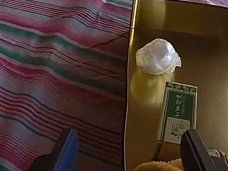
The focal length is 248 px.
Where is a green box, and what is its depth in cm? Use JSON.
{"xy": [179, 112], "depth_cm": 20.7}
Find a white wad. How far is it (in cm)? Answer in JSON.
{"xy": [157, 55], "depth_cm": 25.0}
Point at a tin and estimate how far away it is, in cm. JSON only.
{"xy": [215, 25], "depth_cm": 34.4}
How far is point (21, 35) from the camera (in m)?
0.315
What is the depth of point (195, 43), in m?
0.337
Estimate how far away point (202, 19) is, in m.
0.338
